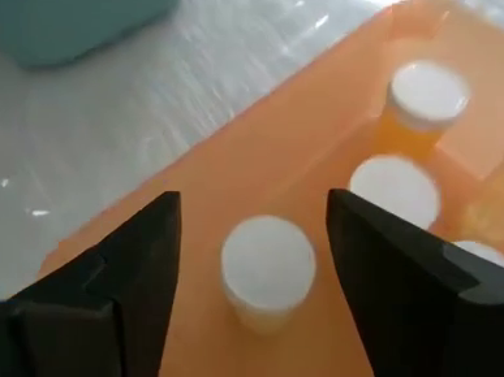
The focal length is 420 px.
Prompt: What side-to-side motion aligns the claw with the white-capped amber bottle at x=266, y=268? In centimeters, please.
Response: right 0.2cm

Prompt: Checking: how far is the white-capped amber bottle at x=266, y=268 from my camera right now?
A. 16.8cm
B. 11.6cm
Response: B

